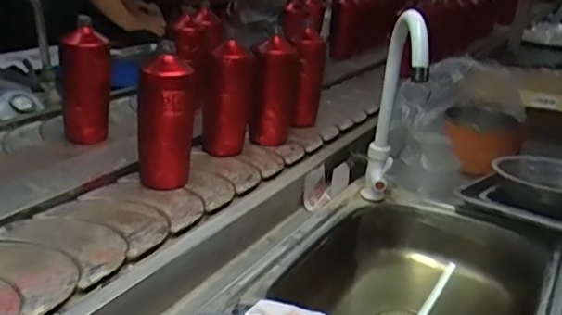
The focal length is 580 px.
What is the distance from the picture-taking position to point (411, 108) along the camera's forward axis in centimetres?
111.7

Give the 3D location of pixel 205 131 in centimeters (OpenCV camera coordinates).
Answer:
(-13.3, -4.7, 102.8)

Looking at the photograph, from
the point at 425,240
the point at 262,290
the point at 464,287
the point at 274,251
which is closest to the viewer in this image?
the point at 262,290

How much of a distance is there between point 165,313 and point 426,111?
66.8 centimetres

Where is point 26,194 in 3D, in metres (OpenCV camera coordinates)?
(-0.347, 0.050, 0.796)

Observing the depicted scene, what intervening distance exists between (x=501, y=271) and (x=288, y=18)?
0.92 metres

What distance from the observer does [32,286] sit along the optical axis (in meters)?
0.63

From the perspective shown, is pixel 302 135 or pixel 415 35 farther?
pixel 302 135

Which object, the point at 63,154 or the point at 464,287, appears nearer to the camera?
the point at 464,287

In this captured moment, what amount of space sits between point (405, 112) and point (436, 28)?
1017mm

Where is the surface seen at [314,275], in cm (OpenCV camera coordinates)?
(6.3, 21.9, 107.9)

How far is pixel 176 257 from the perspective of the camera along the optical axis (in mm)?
709

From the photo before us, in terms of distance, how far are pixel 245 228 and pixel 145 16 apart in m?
1.51

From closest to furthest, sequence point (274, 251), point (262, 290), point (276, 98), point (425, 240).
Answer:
point (262, 290) < point (274, 251) < point (425, 240) < point (276, 98)

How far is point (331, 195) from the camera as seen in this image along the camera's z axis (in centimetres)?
100.1

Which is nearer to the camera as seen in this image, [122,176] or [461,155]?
[122,176]

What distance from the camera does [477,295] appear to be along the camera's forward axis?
33.99 inches

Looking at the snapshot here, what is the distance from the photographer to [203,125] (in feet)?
3.38

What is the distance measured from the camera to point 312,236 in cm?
83.0

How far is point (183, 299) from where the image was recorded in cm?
71.4

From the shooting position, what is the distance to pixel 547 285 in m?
0.76

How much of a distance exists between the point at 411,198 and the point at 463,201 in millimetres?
88

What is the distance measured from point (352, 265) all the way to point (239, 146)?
0.29 metres
